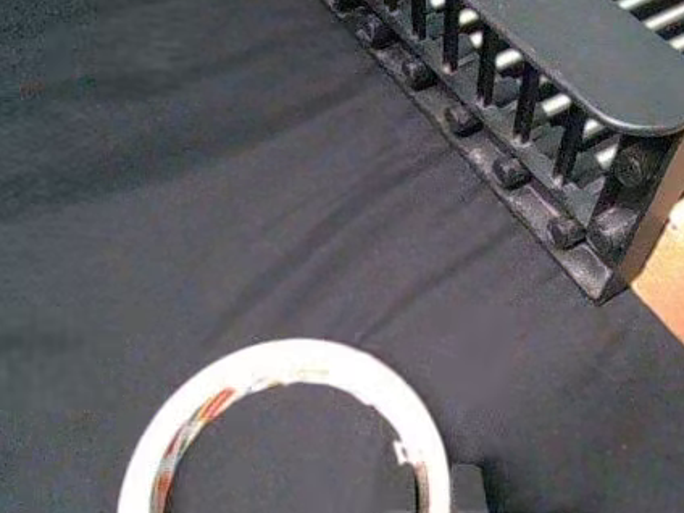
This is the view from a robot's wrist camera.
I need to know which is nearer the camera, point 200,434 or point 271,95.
Point 200,434
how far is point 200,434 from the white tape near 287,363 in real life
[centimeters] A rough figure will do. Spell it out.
Three centimetres
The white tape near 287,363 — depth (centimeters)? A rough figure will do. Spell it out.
Twenty centimetres
